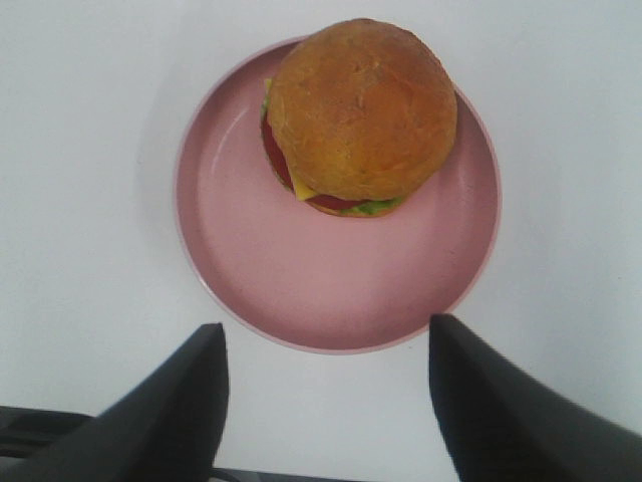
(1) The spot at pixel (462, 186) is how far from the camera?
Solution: 338 mm
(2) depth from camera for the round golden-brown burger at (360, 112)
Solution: 251 mm
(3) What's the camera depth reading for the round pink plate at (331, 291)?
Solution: 334 mm
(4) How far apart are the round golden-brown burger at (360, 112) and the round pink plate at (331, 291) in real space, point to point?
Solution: 131 mm
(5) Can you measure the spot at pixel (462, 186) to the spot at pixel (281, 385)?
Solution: 179 mm
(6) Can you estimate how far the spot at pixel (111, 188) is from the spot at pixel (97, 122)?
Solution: 48 mm
